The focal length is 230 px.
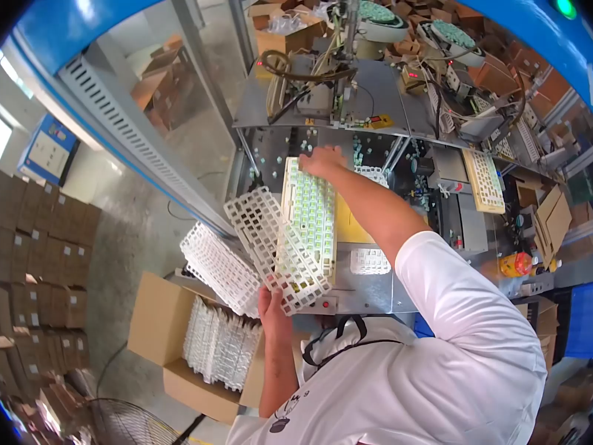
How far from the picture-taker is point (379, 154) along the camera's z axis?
870mm

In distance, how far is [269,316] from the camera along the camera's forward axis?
1.439 ft

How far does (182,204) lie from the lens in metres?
0.474

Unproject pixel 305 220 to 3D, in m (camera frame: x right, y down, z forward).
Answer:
(0.021, -0.006, 0.573)

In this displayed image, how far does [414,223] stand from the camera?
31.2cm

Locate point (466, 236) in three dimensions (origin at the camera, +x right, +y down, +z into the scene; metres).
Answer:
(0.621, 0.049, 0.661)

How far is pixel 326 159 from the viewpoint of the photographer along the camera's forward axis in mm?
514

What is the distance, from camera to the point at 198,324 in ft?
2.796

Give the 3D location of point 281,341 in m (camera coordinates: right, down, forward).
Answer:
(-0.032, 0.244, 0.424)

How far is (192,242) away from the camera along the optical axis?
2.477ft

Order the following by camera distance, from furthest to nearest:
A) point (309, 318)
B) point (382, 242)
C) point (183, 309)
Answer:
point (309, 318)
point (183, 309)
point (382, 242)

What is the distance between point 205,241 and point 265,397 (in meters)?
0.548

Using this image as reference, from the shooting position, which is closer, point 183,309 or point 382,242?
point 382,242

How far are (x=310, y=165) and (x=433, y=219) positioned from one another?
22.06 inches

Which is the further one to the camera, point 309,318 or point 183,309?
point 309,318

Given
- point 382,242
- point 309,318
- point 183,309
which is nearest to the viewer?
point 382,242

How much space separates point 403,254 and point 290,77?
1.156 ft

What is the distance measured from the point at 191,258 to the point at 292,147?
57.5 centimetres

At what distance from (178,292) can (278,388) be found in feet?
2.194

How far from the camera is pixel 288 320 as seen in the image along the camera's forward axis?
45.3 cm

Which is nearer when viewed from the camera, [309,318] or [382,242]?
[382,242]

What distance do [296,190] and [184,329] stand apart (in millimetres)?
844

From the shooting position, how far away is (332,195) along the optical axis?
58.0cm
